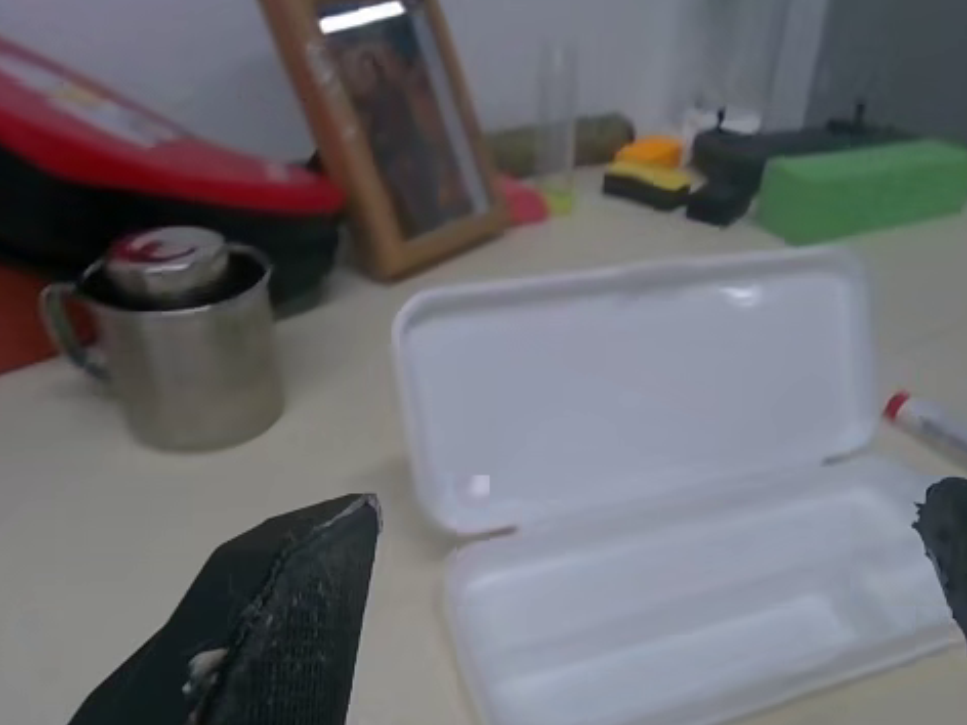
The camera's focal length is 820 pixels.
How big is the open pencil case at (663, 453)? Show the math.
Real span: about 16.8 cm
Opposite edges: (619, 270), (728, 720)
Span in the image = sqrt((728 - 619)^2 + (720 - 270)^2) = 463 px
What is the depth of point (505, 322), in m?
0.31
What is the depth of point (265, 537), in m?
0.08
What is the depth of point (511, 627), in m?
0.28
